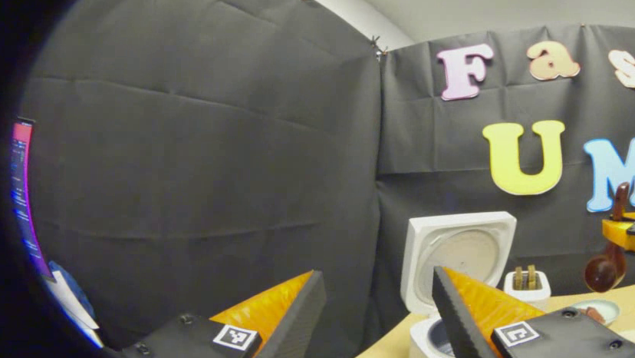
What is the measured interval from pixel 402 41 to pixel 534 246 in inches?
126.95

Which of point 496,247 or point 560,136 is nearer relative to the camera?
point 496,247

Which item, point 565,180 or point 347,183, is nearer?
point 565,180

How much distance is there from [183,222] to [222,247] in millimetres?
147

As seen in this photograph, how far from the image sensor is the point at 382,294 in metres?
1.076

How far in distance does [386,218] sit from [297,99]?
726 millimetres

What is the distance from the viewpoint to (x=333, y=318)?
94.2 centimetres

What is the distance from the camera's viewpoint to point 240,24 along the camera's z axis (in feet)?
2.182

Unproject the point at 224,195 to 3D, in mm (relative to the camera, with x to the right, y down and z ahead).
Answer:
(-277, 57, 685)

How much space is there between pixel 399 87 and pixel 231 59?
91.5cm

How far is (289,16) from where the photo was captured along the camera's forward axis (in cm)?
81.4

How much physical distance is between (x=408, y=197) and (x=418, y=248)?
69.8cm

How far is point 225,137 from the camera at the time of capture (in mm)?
683

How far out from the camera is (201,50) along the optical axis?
1.923 ft

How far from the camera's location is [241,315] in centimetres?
9.6

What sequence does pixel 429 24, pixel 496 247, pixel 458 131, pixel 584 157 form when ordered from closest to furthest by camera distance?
1. pixel 496 247
2. pixel 584 157
3. pixel 458 131
4. pixel 429 24

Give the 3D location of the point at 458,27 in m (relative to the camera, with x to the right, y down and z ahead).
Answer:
(1.633, -2.174, 2.120)

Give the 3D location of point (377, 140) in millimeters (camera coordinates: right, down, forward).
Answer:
(311, -226, 1235)

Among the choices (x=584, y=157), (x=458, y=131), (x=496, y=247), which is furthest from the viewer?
(x=458, y=131)

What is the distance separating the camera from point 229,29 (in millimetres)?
641

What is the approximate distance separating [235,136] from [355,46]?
91.4cm

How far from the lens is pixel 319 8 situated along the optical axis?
0.935 meters

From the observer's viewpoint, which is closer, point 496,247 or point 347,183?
point 496,247
